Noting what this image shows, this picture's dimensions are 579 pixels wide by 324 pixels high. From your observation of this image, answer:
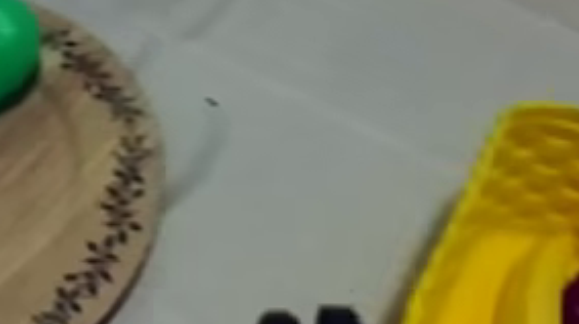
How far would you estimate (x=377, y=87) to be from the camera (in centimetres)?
54.8

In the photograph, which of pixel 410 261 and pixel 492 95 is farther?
pixel 492 95

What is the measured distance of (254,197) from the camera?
47.1 cm

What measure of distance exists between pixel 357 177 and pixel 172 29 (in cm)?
16.7

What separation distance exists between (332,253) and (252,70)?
0.147 m

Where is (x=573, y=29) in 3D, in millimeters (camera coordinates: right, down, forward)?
(240, -112, 638)

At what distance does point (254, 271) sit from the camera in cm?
44.1

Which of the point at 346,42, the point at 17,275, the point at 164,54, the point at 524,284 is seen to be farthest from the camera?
the point at 346,42

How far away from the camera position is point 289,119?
0.514 meters

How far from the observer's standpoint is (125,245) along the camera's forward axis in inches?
16.58

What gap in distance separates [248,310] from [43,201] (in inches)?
5.17

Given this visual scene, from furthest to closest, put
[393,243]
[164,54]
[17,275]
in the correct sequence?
1. [164,54]
2. [393,243]
3. [17,275]

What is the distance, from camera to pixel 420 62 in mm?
572

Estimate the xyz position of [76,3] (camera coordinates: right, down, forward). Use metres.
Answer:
(-0.152, -0.112, 0.545)

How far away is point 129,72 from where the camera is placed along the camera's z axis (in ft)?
1.681

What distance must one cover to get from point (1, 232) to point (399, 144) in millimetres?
258

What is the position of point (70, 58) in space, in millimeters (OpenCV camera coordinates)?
(-142, -66, 499)

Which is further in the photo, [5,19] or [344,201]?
[344,201]

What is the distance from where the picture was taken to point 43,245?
0.420 meters

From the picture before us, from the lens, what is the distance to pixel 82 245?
0.418 meters

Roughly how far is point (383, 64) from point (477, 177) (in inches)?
8.42

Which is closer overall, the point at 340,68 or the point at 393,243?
the point at 393,243

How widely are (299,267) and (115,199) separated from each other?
110 mm
